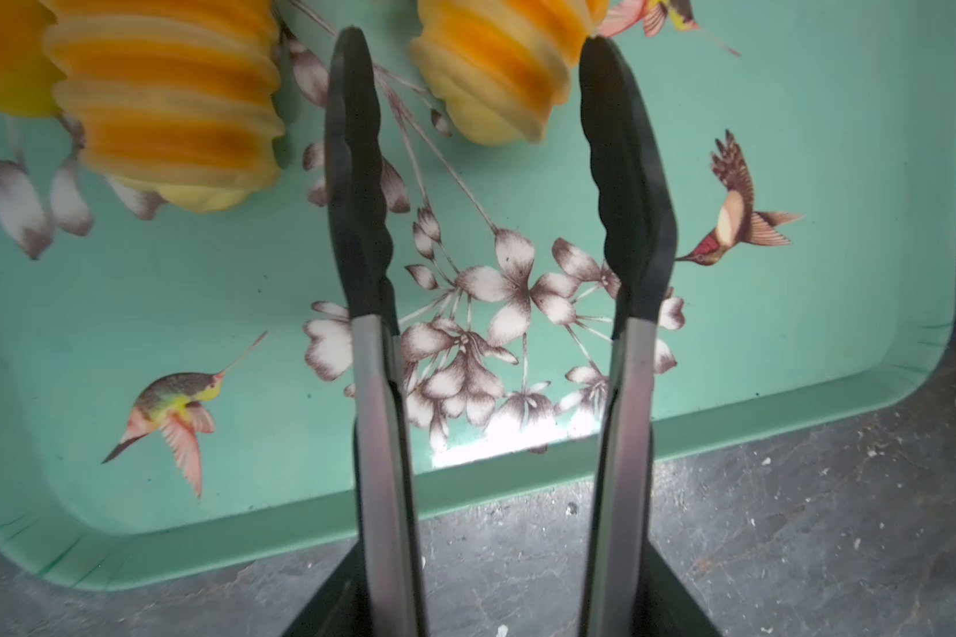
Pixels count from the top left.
Asked which side of the speckled orange oval loaf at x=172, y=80 the striped croissant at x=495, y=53 is on, which answer would be the truth, left or right? -> right
If the striped croissant drifted to the left in the image, would it gain clearance from the speckled orange oval loaf? -> no
